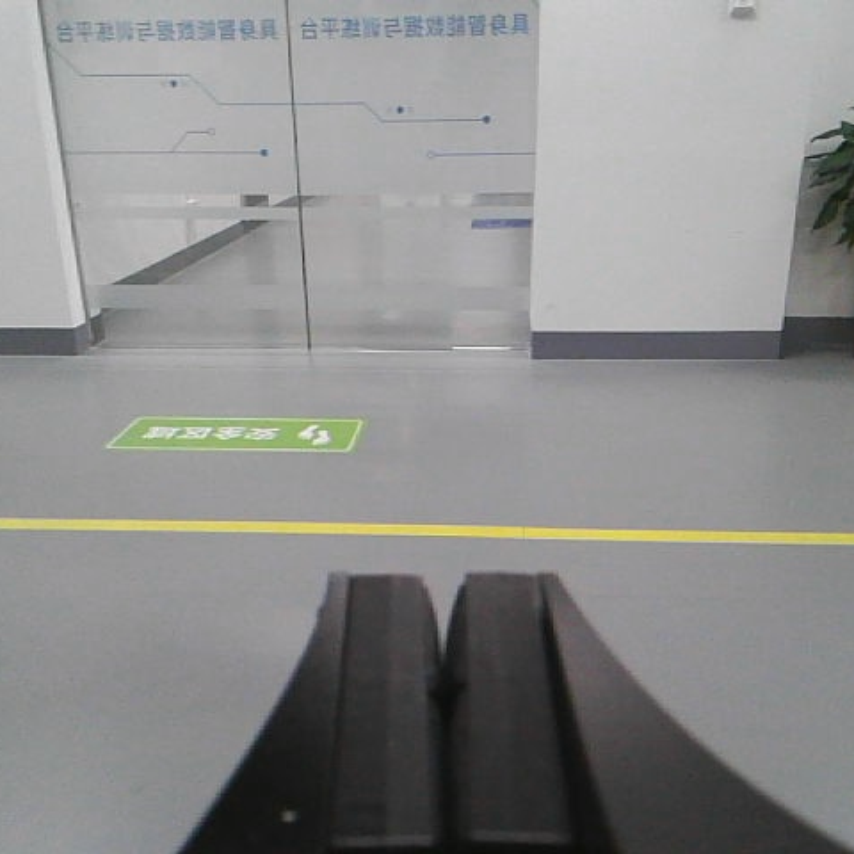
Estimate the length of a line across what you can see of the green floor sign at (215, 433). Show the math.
True span ≈ 76.3 cm
Endpoints: (122, 432), (358, 435)
Span in the image = √((358 - 122)² + (435 - 432)²) = 236 px
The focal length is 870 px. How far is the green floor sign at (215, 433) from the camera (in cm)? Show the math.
Distance = focal length × true span / span in the image = 870 × 76.3 / 236 = 281.3 cm
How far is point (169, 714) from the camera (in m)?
1.52
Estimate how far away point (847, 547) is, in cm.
203.1
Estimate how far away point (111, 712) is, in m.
1.53
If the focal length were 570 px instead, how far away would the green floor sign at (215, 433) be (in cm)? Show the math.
Distance = focal length × true span / span in the image = 570 × 76.3 / 236 = 184.3 cm
